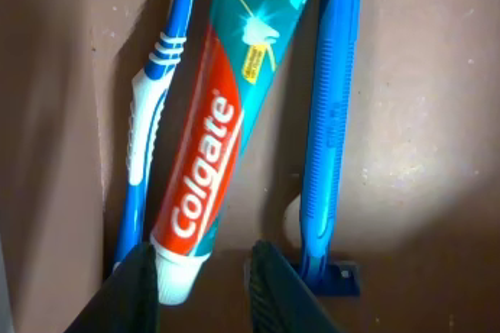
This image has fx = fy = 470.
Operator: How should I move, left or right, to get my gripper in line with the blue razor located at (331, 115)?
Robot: I'd say right.
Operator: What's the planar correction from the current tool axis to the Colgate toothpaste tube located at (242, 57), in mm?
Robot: It's 11mm right and 23mm up.
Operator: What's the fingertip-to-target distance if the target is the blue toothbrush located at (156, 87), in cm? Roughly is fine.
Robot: Approximately 7cm.
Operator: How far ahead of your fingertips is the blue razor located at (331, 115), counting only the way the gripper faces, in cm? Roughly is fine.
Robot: 6cm along the approach axis.
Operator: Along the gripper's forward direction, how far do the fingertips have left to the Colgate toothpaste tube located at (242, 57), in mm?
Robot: I'd say 60mm.
